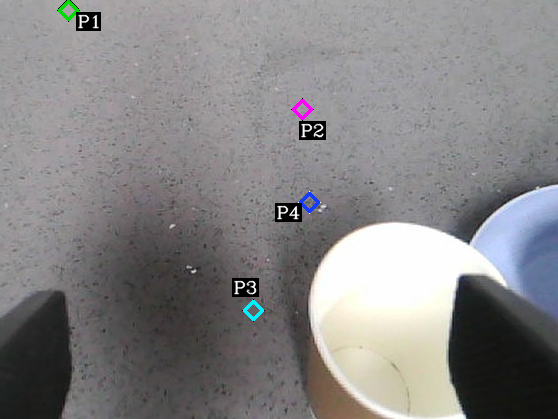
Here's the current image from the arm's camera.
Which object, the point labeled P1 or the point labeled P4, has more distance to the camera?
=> The point labeled P1.
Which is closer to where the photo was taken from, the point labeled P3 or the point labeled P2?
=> The point labeled P3.
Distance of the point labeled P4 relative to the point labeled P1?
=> 28.6 cm.
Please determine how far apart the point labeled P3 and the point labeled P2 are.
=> 17.8 cm.
